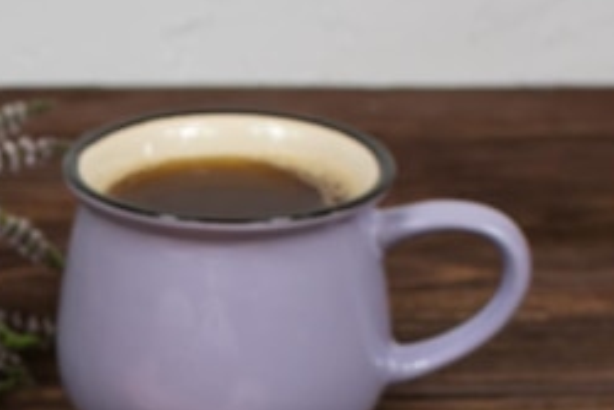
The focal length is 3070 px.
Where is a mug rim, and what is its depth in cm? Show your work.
Position in the image: (227, 222)
Edge pixels: (62, 168), (396, 170)
Size in pixels = √((396 − 62)² + (170 − 168)²) = 334 px
Actual size ≈ 8.6 cm
Distance from the camera = focal length × actual size / size in pixels = 3070 × 8.6 / 334 = 79.0 cm
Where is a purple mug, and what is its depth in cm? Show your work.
Position in the image: (249, 288)
Edge pixels: (62, 303), (529, 273)
Size in pixels = √((529 − 62)² + (303 − 273)²) = 468 px
Actual size ≈ 11.9 cm
Distance from the camera = focal length × actual size / size in pixels = 3070 × 11.9 / 468 = 78.1 cm
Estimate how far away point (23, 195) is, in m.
0.970
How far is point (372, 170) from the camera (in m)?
0.793
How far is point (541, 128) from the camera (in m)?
1.031
